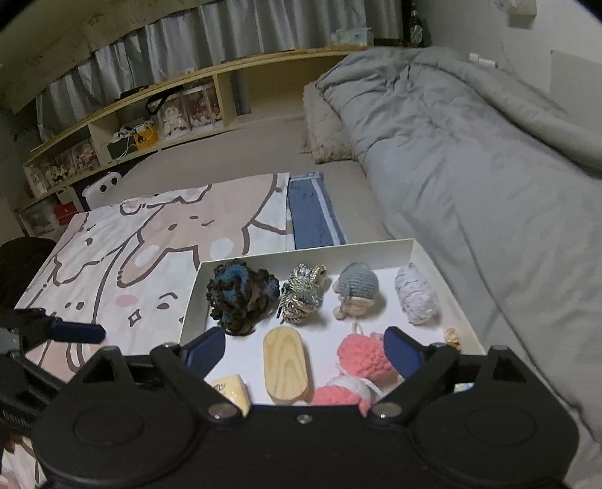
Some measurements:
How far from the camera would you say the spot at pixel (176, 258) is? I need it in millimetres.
478 mm

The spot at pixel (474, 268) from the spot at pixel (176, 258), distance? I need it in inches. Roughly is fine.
19 in

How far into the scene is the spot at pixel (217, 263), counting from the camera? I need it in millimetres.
375 mm

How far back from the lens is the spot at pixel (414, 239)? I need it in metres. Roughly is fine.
0.42 m

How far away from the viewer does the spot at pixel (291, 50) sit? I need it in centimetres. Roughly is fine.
87 cm

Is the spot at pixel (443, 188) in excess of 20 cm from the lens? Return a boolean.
True

